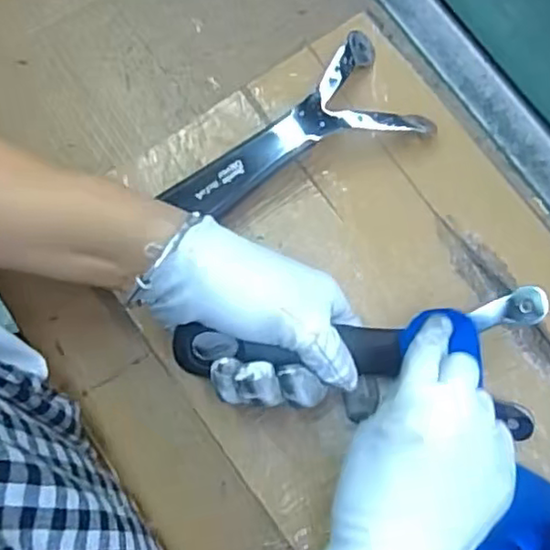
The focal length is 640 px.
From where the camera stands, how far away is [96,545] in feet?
0.93

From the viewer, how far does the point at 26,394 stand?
1.057 feet

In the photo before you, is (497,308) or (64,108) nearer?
(497,308)

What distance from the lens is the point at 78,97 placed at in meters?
0.46

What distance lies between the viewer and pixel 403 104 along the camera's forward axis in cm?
42.5

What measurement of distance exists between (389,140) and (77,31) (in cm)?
22.8

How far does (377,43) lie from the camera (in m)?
0.44

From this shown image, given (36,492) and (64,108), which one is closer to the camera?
(36,492)

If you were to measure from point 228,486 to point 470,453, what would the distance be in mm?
150

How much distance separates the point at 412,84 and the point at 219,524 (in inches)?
12.05

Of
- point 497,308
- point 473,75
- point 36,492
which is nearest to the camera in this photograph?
point 36,492

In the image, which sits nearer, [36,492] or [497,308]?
[36,492]

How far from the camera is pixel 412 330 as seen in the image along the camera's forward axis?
1.169 ft

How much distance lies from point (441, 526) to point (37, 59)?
398 millimetres

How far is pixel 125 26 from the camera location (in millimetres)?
469

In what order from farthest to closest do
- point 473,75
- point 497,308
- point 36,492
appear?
point 473,75
point 497,308
point 36,492

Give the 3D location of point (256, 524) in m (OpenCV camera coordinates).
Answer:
(-0.008, 0.144, 0.370)

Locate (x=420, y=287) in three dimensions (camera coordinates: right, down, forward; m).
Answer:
(0.092, 0.008, 0.392)

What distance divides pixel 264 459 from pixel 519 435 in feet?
0.49

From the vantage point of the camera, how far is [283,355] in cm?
34.6

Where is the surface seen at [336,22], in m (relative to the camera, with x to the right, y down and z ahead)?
(0.045, -0.175, 0.450)

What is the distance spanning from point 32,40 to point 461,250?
12.78 inches

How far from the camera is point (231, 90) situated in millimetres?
448
